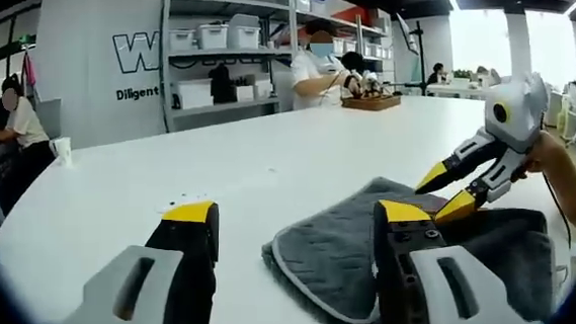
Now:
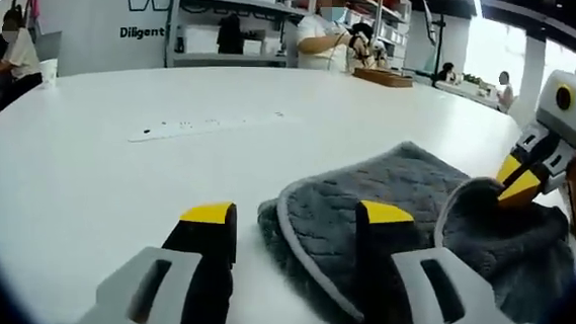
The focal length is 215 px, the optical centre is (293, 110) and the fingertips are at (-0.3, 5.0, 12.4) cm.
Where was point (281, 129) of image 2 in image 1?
[275, 184]
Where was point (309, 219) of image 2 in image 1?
[294, 253]
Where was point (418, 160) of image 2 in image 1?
[387, 192]
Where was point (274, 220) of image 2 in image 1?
[272, 256]
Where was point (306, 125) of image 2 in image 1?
[296, 175]
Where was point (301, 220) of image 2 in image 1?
[291, 257]
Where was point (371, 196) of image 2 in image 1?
[338, 232]
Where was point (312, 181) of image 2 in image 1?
[295, 227]
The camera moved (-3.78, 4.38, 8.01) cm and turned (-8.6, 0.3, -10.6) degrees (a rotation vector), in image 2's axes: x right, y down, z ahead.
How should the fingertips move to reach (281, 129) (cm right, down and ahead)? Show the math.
Same point in image 1: (275, 184)
Lens distortion: too large to triangulate
Depth by eye ≈ 32.9 cm
Right of the camera = (x − centre x) × depth ÷ focal length = (281 − 293) × 32.9 ÷ 215 = -1.8 cm
Down from the camera = (y − centre y) × depth ÷ focal length = (129 − 110) × 32.9 ÷ 215 = 2.9 cm
From the fingertips = (right, down, depth) − fingertips = (-1.8, 2.9, 32.9) − (-0.3, 5.0, 12.4) = (-1.5, -2.1, 20.5) cm
Between the fingers? no
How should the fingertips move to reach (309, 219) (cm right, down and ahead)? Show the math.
Same point in image 1: (294, 253)
Lens distortion: too large to triangulate
Depth by eye ≈ 13.6 cm
Right of the camera ≈ 1.1 cm
Down from the camera ≈ 7.6 cm
From the fingertips = (right, down, depth) − fingertips = (1.1, 7.6, 13.6) − (-0.3, 5.0, 12.4) = (1.4, 2.6, 1.2) cm
Between the fingers? no
